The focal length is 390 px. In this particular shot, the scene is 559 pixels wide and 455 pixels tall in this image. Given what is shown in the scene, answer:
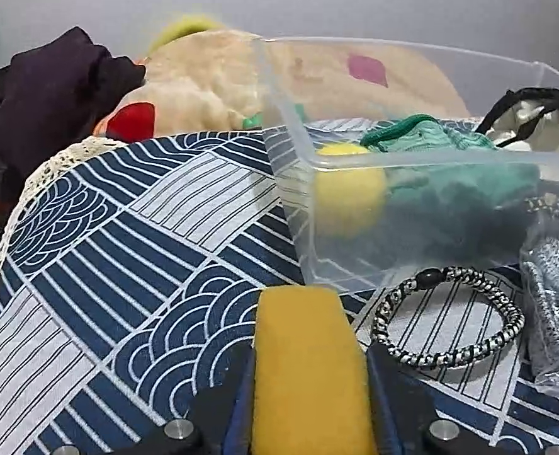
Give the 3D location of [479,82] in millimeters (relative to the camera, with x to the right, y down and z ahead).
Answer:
(161, -123, 272)

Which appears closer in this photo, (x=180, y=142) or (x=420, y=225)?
(x=420, y=225)

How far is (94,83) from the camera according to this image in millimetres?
554

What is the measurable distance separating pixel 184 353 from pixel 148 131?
0.47 metres

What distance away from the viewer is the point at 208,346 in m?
0.15

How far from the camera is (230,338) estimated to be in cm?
15.2

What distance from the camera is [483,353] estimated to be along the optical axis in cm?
12.8

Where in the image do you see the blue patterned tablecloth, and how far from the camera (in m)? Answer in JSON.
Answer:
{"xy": [112, 256], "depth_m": 0.190}

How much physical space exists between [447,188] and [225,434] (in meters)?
0.11

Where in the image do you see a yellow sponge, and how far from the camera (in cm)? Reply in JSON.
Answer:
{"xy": [310, 388], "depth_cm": 10.3}

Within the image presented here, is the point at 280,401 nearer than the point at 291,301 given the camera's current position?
Yes

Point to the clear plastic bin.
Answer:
(439, 167)

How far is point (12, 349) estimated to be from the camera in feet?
0.47

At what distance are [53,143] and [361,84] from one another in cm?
47.6

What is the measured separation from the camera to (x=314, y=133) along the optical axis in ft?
0.93

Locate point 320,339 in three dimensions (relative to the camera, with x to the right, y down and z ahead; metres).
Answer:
(0.012, 0.035, 0.117)

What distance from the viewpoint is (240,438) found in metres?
0.08

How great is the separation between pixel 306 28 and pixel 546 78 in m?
1.33

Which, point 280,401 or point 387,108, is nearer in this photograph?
point 280,401

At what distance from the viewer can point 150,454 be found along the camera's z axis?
0.220 ft
